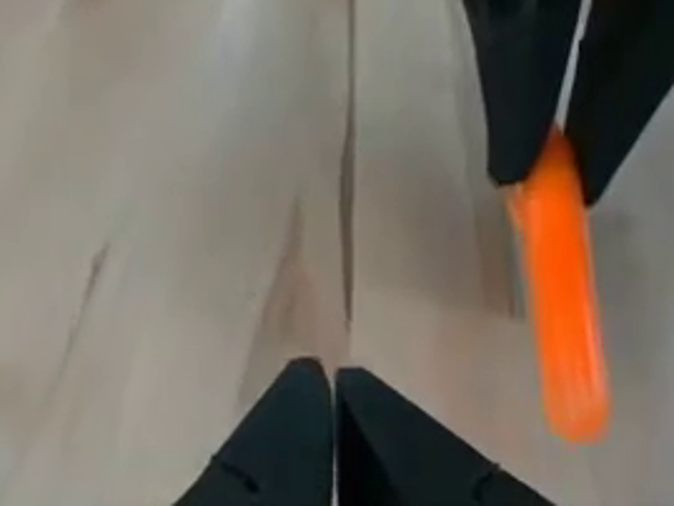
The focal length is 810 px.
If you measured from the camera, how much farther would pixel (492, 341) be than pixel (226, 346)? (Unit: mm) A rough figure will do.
24
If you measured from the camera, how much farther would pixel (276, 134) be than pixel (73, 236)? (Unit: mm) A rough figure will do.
48
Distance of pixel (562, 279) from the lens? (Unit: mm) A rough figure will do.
155
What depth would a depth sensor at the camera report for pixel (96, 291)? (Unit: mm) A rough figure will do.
156
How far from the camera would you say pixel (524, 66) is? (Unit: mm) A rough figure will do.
175
